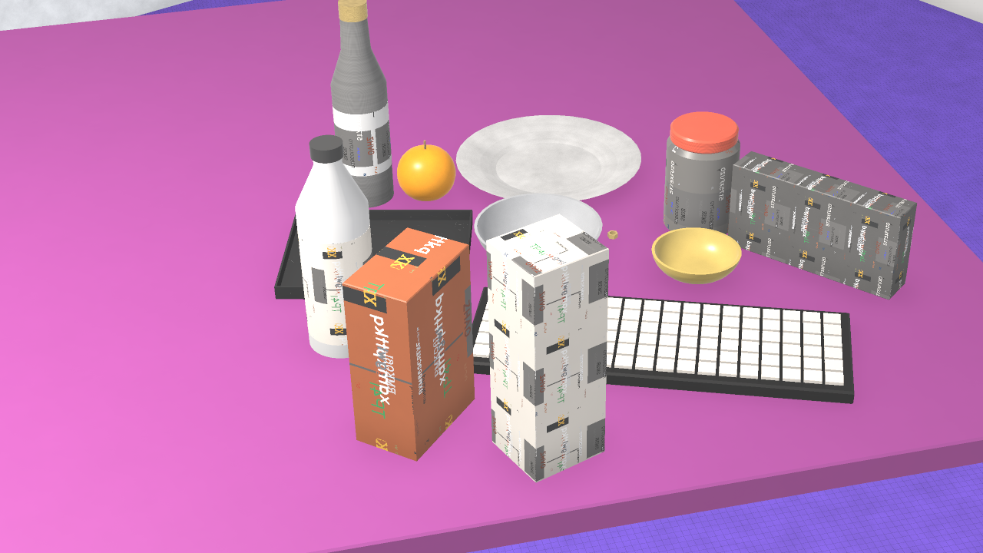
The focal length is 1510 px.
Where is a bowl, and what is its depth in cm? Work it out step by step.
Location: (696, 255)
Opposite edges: (653, 255), (740, 255)
Size in the image = 740 - 653 = 87 px
True size ≈ 8.9 cm
Depth = focal length * true size / size in the image = 1510 * 8.9 / 87 = 154.5 cm
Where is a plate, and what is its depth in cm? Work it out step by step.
Location: (548, 157)
Opposite edges: (457, 154), (640, 160)
Size in the image = sqrt((640 - 457)^2 + (160 - 154)^2) = 183 px
True size ≈ 21.0 cm
Depth = focal length * true size / size in the image = 1510 * 21.0 / 183 = 173.3 cm
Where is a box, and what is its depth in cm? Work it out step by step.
Location: (410, 342)
Opposite edges: (404, 230), (413, 459)
Size in the image = sqrt((413 - 404)^2 + (459 - 230)^2) = 229 px
True size ≈ 19.7 cm
Depth = focal length * true size / size in the image = 1510 * 19.7 / 229 = 129.9 cm
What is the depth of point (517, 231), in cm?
122.1
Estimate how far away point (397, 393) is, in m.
1.272
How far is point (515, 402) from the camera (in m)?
1.260
